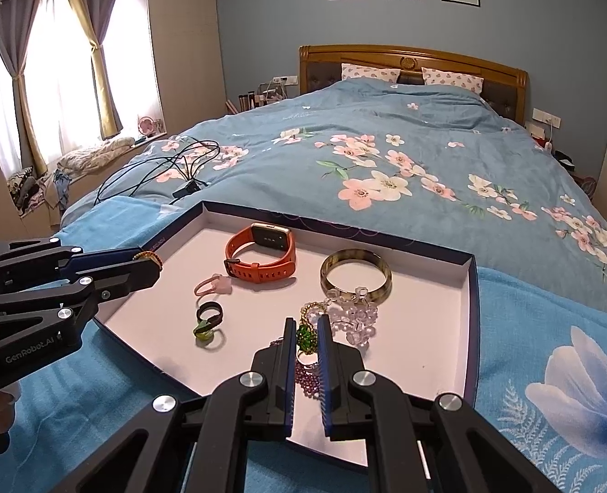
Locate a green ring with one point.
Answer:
(205, 335)

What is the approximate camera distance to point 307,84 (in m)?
2.073

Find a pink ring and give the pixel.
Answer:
(212, 285)

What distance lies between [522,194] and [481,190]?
142 mm

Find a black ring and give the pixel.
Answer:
(211, 313)

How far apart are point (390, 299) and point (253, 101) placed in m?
2.442

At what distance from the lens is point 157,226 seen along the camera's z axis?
0.320 metres

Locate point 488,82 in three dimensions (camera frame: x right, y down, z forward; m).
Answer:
(1.260, -1.145, 1.358)

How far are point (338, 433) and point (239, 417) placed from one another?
26mm

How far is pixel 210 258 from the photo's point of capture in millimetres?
276

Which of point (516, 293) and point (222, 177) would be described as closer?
point (516, 293)

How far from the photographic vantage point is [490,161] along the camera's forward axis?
761 millimetres

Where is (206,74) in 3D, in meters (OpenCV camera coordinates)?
(-0.951, -1.698, 2.250)

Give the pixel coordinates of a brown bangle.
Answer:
(355, 277)

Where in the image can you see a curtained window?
(48, 70)

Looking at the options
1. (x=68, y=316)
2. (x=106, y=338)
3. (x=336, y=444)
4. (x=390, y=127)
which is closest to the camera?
(x=68, y=316)

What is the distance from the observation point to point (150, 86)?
1.889m

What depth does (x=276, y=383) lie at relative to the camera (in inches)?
3.00

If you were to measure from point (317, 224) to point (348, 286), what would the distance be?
0.069 m

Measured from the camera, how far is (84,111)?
64.30 inches

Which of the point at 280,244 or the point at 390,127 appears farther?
the point at 390,127

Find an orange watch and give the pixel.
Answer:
(264, 252)

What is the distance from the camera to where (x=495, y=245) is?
0.379 meters
